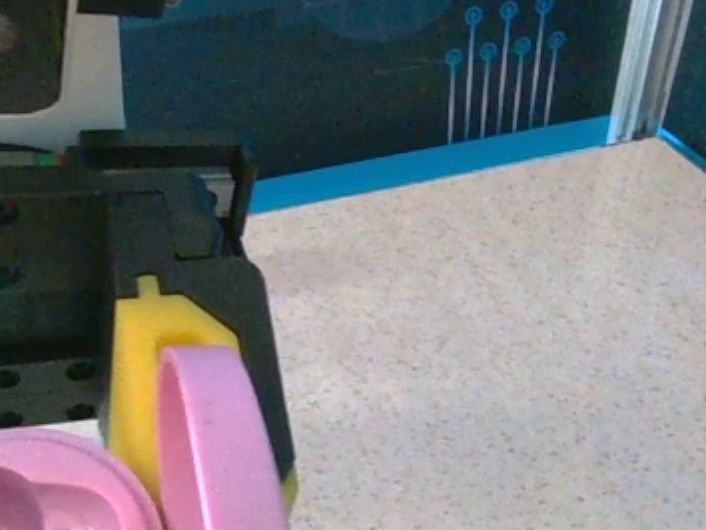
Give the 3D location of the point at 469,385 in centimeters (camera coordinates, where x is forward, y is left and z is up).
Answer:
(56.0, -8.1, -8.5)

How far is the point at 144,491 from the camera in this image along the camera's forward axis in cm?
10.8

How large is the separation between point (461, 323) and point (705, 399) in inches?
6.83

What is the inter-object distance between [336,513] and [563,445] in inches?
6.12

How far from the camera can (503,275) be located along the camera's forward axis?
658 mm

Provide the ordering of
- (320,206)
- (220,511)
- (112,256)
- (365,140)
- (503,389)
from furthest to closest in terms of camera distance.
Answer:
1. (365,140)
2. (320,206)
3. (503,389)
4. (112,256)
5. (220,511)

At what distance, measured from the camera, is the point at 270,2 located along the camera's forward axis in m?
0.710

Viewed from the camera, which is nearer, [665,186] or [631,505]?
[631,505]

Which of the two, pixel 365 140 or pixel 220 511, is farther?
pixel 365 140

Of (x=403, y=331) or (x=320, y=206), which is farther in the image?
(x=320, y=206)

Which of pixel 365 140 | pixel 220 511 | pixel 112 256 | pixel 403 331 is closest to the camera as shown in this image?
pixel 220 511

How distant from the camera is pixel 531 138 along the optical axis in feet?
2.834

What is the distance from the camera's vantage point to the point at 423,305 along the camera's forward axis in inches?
24.76

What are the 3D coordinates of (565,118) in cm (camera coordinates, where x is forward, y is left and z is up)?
(88.5, -23.1, 16.0)

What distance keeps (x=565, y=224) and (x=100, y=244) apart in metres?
0.625

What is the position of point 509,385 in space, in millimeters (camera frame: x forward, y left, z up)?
(559, -109, -85)

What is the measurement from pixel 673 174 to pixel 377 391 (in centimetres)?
40.6

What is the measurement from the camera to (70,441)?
0.355 feet

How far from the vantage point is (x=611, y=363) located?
22.63 inches

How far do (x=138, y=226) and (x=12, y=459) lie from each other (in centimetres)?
4.6

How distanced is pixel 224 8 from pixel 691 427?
0.506m

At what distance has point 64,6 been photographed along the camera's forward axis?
0.094 meters

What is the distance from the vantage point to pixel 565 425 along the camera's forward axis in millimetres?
530
